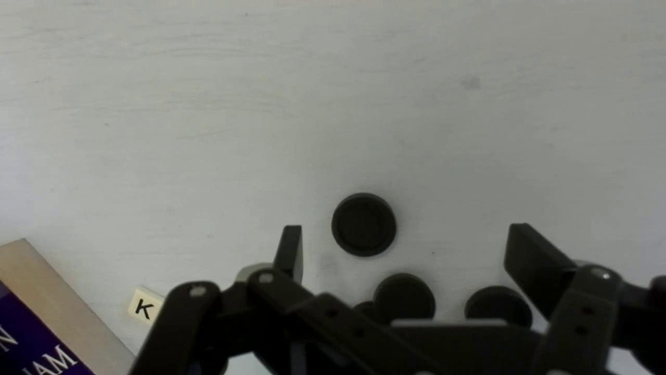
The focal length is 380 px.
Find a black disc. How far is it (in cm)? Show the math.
Pixel: (364, 219)
Endpoints: (331, 225), (395, 225)
Size in pixels = 395 - 331 = 64 px
Actual size: about 3.1 cm
Depth = focal length * actual size / size in pixels = 380 * 3.1 / 64 = 18.4 cm
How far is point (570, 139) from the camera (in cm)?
16.5
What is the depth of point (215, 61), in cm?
17.6
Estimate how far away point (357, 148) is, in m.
0.18
